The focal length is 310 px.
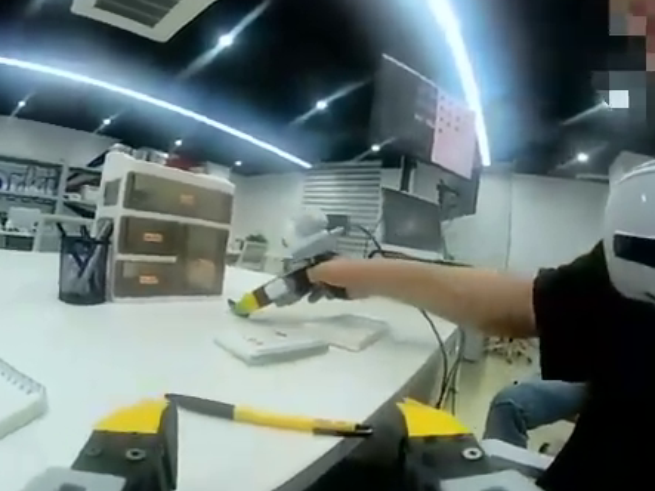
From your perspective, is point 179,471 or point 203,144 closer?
point 179,471

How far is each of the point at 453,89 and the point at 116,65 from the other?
3.798m

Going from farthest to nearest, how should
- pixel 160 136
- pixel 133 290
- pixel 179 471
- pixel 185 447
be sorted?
1. pixel 160 136
2. pixel 133 290
3. pixel 185 447
4. pixel 179 471

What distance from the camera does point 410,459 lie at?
70 mm

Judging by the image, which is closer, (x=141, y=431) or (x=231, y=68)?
(x=141, y=431)

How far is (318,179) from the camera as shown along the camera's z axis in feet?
18.784

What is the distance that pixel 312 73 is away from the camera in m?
3.066

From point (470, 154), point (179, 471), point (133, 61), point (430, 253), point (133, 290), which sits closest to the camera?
point (179, 471)

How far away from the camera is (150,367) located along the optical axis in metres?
0.219

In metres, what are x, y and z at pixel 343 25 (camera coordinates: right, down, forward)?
(0.214, -1.935, 2.266)

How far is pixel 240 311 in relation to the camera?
17.77 inches

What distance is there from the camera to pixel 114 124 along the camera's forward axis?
4.025 meters

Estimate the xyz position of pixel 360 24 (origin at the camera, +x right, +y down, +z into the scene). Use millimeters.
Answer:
(354, -1922, 2222)

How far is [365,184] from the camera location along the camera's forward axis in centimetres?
543.2

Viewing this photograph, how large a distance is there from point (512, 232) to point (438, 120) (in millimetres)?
3915

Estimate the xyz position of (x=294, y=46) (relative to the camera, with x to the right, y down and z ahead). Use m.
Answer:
(-0.251, -1.952, 2.604)

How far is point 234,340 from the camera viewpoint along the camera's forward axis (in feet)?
1.033

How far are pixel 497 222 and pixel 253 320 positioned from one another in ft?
15.783

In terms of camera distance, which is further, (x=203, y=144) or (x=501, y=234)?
(x=203, y=144)

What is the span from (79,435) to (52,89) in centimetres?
490.5

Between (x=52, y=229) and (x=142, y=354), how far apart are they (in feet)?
6.550

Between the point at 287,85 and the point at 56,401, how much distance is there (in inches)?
149.54

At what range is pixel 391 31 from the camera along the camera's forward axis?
2264 millimetres
